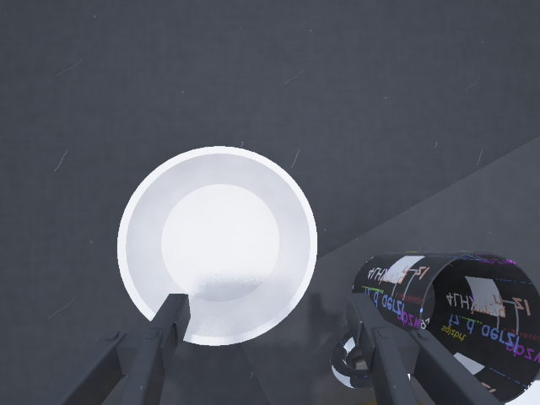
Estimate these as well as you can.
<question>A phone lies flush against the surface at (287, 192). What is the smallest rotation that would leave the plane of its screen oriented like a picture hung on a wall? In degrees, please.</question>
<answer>13</answer>
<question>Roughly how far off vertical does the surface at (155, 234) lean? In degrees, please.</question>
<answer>16</answer>
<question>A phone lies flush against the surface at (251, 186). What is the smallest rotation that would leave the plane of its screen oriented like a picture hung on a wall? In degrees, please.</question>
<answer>16</answer>
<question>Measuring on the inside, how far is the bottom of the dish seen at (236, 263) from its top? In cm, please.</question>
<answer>4.5</answer>
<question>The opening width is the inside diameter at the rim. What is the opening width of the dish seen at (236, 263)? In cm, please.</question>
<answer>11.1</answer>
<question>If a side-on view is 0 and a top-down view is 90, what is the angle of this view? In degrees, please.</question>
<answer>78</answer>
